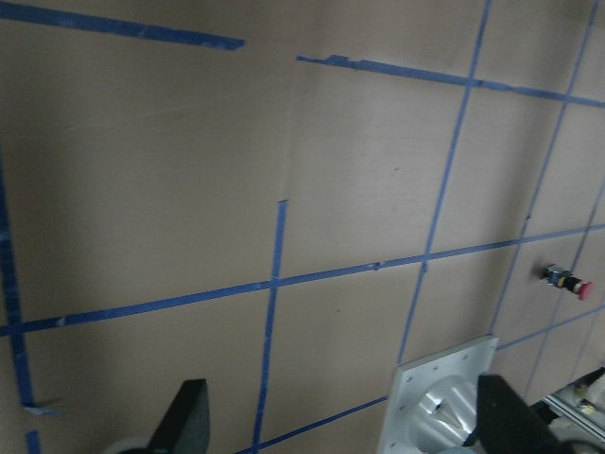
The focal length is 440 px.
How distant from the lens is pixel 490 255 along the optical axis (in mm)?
727

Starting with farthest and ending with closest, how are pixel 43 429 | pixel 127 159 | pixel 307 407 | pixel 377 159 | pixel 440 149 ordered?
1. pixel 307 407
2. pixel 440 149
3. pixel 377 159
4. pixel 43 429
5. pixel 127 159

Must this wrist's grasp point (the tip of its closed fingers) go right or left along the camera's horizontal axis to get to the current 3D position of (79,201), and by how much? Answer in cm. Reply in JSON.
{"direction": "left", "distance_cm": 19.2}

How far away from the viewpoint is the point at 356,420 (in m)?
0.698

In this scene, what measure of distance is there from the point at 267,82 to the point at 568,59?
494 millimetres

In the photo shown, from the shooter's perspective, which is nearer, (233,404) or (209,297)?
(209,297)

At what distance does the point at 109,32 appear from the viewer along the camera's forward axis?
1.035 ft

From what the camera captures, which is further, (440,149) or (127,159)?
(440,149)

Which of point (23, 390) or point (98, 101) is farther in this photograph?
point (23, 390)

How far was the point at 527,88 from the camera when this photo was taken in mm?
607

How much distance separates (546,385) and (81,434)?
1112mm

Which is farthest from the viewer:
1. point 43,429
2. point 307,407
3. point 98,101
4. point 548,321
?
point 548,321

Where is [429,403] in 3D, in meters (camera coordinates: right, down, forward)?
(0.211, 0.297, 0.745)

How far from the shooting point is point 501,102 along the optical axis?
589mm

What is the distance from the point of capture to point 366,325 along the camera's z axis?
61.7 cm

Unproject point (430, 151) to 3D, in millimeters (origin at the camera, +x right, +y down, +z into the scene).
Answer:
(157, -97, 550)

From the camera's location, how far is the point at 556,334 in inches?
40.39

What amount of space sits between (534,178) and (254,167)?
510mm

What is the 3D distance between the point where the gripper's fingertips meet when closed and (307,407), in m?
0.494

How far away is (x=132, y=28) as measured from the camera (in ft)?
1.057

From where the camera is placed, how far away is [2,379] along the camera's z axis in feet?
1.215

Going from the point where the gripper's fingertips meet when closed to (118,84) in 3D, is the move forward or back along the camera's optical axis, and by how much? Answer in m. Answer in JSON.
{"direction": "forward", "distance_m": 0.171}

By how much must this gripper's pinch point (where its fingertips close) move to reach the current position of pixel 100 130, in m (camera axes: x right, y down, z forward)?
(-0.170, -0.133, 0.177)

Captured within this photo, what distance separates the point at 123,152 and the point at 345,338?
38.4 centimetres

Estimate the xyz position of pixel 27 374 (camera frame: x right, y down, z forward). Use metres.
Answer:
(-0.241, 0.126, 0.380)

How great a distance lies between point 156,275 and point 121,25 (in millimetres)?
213

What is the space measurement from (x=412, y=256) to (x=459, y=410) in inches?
12.00
